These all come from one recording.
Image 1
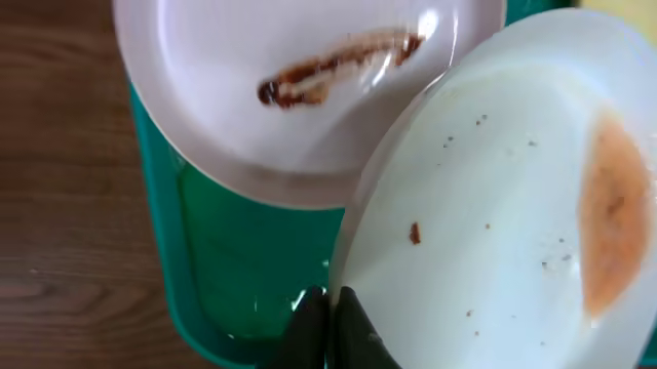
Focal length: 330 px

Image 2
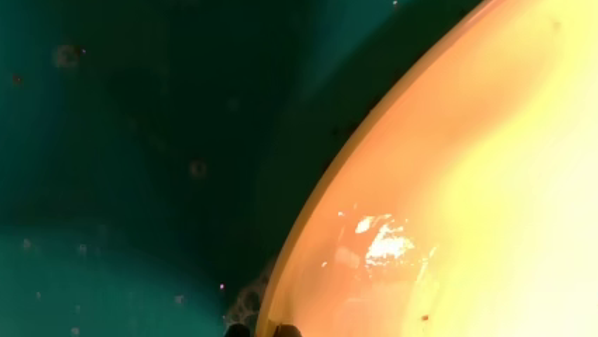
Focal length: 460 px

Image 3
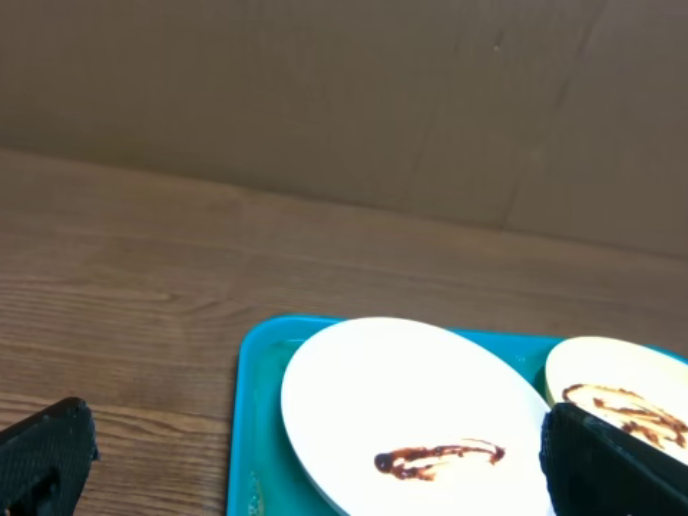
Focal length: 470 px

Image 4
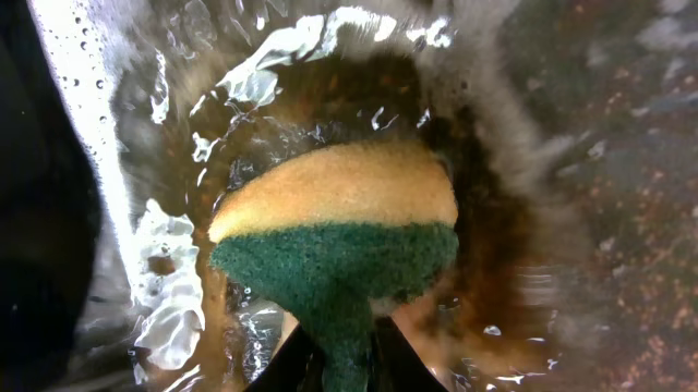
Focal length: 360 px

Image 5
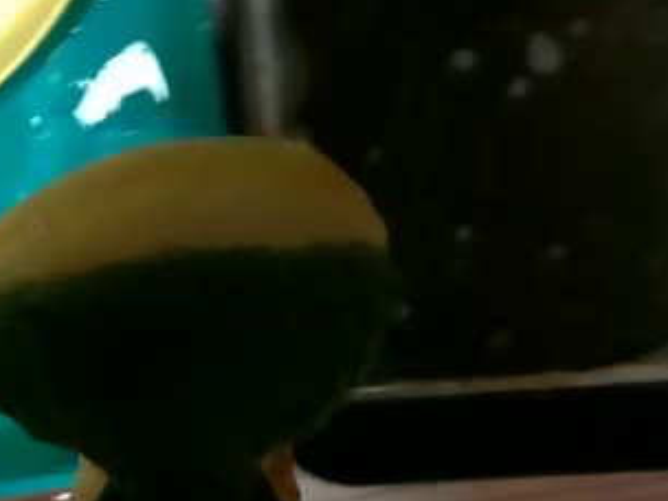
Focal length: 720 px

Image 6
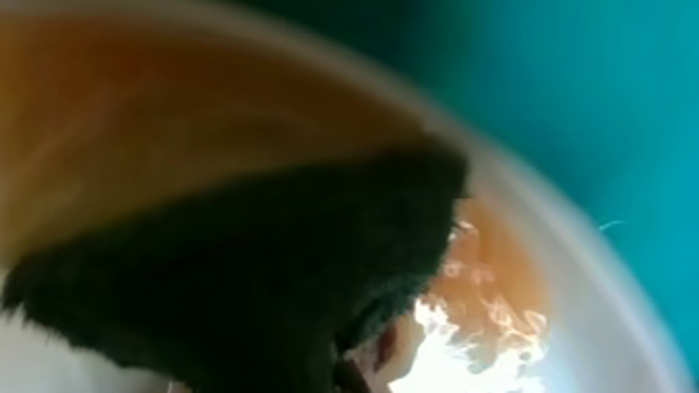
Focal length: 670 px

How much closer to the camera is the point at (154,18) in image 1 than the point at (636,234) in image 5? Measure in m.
0.051 m
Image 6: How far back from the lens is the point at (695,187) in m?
~0.106 m
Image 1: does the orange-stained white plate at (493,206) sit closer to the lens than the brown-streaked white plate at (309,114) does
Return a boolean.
true
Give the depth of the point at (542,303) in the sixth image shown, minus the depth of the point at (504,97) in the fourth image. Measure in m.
0.032 m
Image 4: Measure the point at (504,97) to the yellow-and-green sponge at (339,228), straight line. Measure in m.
~0.046 m
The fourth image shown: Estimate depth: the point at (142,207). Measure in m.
~0.097 m
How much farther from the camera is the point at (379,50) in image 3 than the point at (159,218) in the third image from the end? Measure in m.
0.420 m
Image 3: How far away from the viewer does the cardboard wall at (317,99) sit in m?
~0.540 m
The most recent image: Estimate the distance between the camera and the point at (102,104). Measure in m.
~0.083 m
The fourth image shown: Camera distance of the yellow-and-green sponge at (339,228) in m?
~0.075 m
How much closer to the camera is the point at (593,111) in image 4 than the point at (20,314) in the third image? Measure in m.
0.246 m
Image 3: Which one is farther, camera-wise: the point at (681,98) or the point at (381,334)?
the point at (681,98)
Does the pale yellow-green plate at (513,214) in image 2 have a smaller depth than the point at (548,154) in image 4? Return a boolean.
false
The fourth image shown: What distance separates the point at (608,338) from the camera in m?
~0.090 m
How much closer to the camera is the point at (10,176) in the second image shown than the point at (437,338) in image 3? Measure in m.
0.290 m
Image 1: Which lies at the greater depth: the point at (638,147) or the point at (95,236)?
the point at (95,236)
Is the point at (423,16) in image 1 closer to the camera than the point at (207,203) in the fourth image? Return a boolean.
false
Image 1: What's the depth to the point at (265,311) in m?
~0.220 m
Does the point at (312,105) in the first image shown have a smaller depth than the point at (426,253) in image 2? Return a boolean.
false
